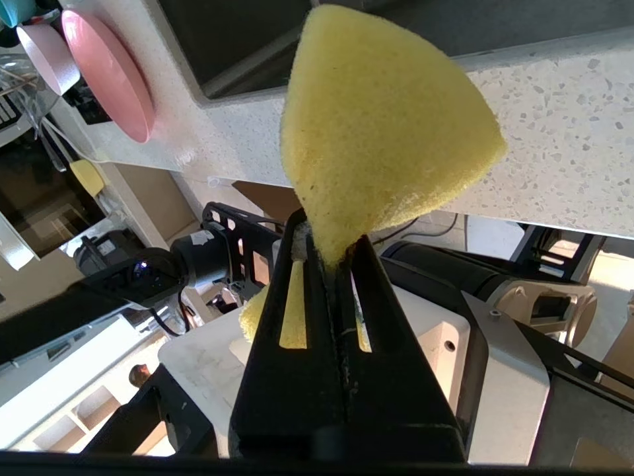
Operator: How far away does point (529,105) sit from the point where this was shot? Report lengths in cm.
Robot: Depth: 23.2 cm.
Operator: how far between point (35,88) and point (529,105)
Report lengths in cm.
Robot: Roughly 122.4 cm.
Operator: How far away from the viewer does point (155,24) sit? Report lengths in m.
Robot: About 0.470 m.
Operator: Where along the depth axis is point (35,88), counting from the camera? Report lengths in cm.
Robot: 105.1 cm, roughly.
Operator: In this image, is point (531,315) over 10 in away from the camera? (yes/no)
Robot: Yes
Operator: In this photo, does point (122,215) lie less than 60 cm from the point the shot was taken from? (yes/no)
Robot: No
